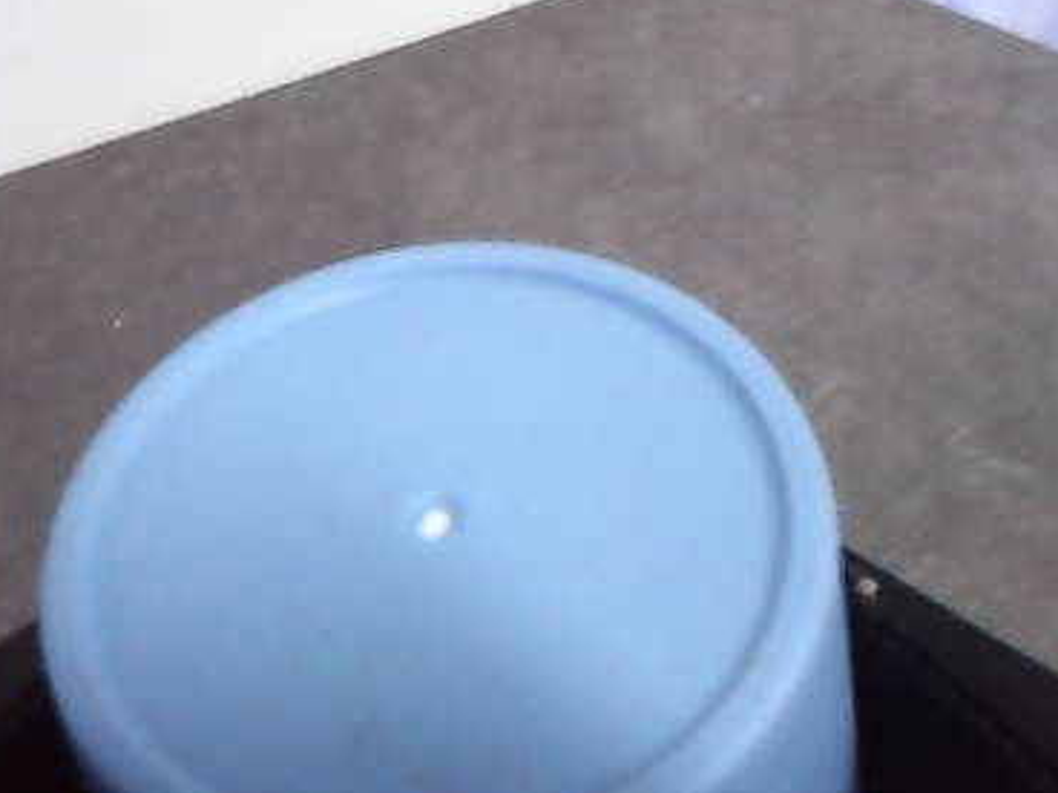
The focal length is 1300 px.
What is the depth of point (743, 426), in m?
0.097
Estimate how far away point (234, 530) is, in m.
0.095
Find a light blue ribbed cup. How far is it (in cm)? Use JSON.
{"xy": [447, 619], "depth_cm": 8.8}
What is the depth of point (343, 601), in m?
0.090
